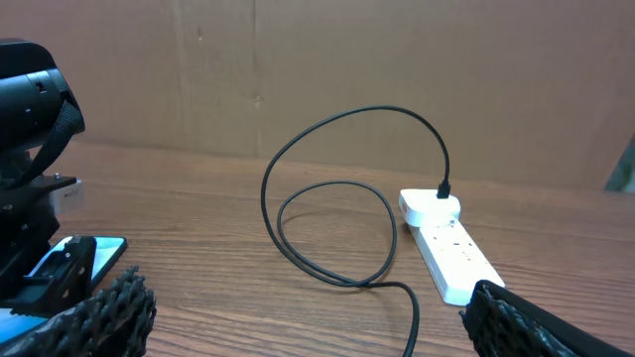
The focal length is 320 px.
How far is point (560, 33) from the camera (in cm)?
49.6
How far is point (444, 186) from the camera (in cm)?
40.7
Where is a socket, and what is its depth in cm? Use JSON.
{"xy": [451, 252], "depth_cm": 36.4}
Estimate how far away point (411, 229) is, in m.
0.434
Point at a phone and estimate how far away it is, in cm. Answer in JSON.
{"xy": [107, 250], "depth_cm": 36.0}
